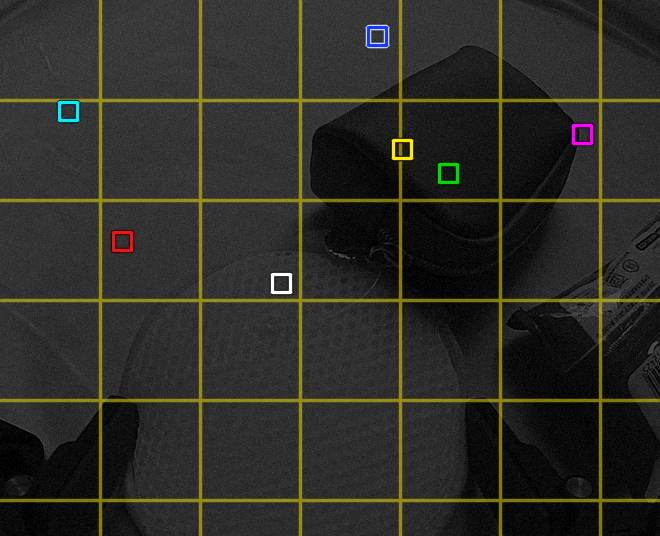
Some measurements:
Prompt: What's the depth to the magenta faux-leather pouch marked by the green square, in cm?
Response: about 9.8 centimeters

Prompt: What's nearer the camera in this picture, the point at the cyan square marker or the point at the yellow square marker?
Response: the point at the yellow square marker

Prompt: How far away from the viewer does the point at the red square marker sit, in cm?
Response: about 13.4 centimeters

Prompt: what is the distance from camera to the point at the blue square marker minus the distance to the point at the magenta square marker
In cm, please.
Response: about 4.8 centimeters

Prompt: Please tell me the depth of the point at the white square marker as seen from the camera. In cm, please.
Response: about 11.5 centimeters

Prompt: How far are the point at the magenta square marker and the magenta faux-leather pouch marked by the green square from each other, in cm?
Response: about 12.4 centimeters

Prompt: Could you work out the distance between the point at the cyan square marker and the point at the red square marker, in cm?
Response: about 13.4 centimeters

